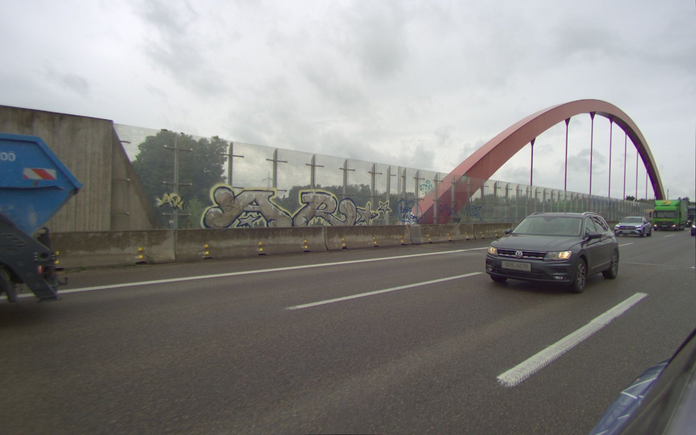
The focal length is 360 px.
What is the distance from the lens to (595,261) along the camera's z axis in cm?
761

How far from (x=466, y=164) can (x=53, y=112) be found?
24305mm

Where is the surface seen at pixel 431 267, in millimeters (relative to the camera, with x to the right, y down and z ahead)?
(2536, 1498, 10375)

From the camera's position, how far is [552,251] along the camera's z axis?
282 inches

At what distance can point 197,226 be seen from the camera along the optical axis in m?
12.3

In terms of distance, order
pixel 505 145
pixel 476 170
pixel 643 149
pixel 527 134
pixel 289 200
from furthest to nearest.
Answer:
pixel 643 149 > pixel 527 134 > pixel 505 145 > pixel 476 170 > pixel 289 200

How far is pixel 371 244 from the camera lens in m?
17.0

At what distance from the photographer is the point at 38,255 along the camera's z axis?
192 inches

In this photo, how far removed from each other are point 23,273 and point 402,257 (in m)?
10.4

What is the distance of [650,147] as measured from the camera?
70224 mm

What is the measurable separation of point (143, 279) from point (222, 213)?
573cm

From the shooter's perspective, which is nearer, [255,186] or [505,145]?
[255,186]

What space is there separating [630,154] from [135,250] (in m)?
75.6

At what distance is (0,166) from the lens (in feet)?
15.3

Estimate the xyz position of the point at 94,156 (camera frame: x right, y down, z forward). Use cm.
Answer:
(-761, -166, 1100)

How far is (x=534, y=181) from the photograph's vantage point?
3537 cm

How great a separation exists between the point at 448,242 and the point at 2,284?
60.8 ft

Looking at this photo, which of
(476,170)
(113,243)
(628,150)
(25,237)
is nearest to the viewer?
(25,237)

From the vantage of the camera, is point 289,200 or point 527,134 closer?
point 289,200

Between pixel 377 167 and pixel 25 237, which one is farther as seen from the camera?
pixel 377 167

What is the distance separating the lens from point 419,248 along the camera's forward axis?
16.7 metres

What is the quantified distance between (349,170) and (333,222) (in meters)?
2.68

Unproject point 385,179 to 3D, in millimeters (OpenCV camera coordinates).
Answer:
(2275, -1749, 19483)
